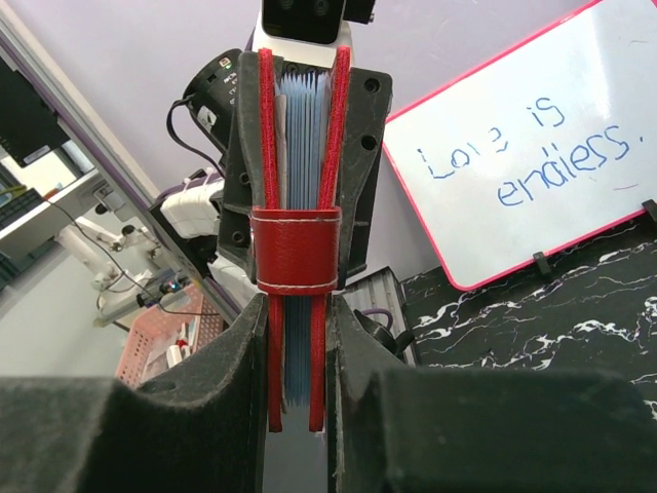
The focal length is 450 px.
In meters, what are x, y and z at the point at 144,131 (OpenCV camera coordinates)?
(-0.306, -0.190, 0.735)

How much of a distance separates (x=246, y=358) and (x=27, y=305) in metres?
2.831

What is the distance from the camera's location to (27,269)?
98.52 inches

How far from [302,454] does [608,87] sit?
65.7cm

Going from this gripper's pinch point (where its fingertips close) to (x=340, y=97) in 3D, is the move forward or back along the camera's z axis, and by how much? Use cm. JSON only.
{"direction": "back", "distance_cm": 3.6}

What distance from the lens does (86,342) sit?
2.615m

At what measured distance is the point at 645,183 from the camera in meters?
0.595

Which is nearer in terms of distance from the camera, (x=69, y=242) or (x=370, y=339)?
(x=370, y=339)

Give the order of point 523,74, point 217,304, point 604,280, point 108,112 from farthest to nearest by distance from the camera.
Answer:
point 217,304 > point 108,112 > point 523,74 > point 604,280

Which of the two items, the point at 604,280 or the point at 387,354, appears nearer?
the point at 387,354

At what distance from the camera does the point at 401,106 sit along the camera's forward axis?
0.705 meters

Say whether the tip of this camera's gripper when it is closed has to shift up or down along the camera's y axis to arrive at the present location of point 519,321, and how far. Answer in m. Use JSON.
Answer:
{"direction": "down", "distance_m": 0.080}

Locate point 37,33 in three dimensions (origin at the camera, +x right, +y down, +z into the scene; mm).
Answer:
(-440, -321, 662)

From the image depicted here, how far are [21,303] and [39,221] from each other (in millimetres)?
1896

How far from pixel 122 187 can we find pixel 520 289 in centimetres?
63.7

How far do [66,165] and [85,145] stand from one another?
8.165ft

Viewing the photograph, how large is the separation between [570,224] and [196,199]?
0.499 m

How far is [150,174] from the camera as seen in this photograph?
768mm

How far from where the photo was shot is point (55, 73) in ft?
2.157

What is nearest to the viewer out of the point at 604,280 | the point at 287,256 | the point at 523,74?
the point at 287,256

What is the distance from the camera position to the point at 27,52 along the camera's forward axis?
62.9cm

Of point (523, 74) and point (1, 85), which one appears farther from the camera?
point (1, 85)

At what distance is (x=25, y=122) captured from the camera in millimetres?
766

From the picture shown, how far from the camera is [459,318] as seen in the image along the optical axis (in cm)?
64.7

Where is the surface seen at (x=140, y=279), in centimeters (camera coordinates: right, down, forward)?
(-59.8, 10.6, 140.0)

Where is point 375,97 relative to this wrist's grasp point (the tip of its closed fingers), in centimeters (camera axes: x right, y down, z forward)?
(3.3, -9.3, 7.3)

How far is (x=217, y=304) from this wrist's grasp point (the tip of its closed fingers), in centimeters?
70.1
